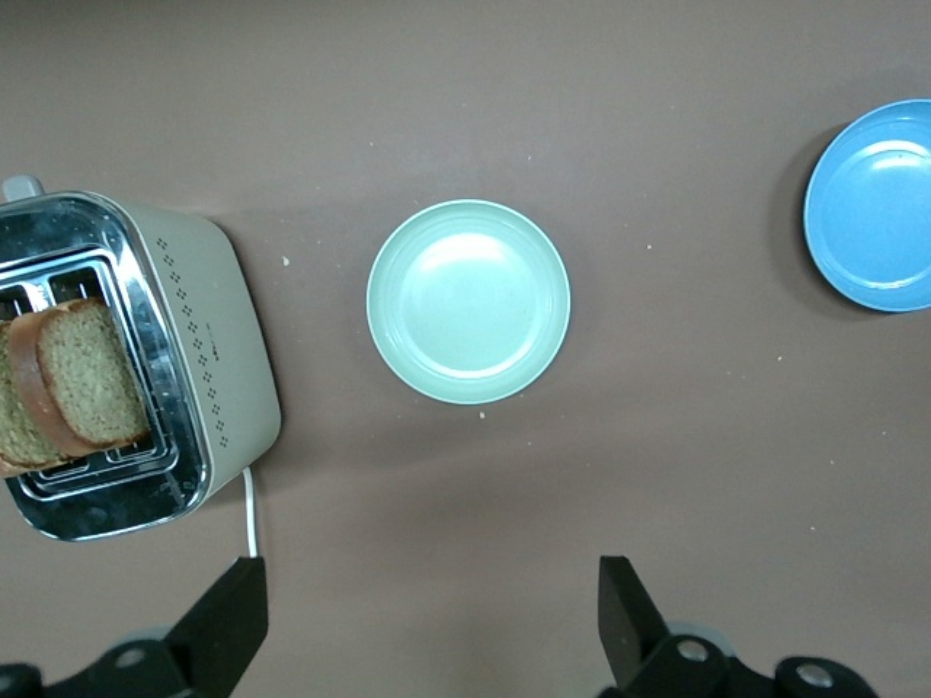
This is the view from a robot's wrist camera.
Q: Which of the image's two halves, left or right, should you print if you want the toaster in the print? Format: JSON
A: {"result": "left"}
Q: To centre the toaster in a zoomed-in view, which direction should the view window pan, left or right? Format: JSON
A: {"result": "left"}
